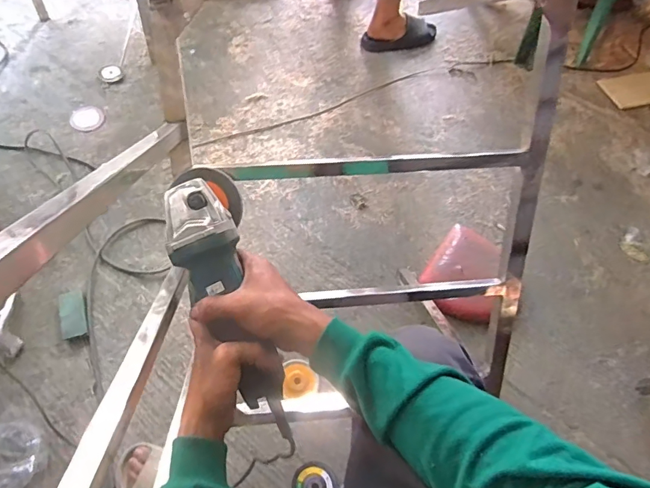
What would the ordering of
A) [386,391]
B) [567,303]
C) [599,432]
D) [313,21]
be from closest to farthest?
[386,391]
[599,432]
[567,303]
[313,21]

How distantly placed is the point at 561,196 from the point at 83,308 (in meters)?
1.395

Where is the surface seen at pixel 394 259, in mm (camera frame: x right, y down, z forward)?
(184, 41, 1221)

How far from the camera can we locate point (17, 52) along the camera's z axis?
1496 millimetres

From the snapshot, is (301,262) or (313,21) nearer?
(301,262)

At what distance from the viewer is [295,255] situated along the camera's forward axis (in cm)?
120.8

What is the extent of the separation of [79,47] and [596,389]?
6.264ft

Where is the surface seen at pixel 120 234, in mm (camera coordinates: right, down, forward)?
(-570, -28, 1192)

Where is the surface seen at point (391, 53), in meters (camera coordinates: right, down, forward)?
(0.241, -0.701, 1.673)

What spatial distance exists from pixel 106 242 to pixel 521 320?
1.107m

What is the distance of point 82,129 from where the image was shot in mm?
1356

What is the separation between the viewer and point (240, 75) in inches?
60.32

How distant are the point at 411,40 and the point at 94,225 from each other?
1.285m

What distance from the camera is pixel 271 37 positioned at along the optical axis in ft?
5.513

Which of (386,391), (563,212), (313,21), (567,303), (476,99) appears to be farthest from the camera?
(313,21)

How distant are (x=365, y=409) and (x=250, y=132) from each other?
114.8 cm

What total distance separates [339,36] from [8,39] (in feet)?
4.007

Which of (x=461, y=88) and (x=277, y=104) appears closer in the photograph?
(x=277, y=104)

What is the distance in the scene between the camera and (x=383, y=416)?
15.99 inches

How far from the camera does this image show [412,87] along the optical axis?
1.587 metres

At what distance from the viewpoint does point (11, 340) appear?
0.990 metres

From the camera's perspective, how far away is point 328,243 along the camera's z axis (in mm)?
1235
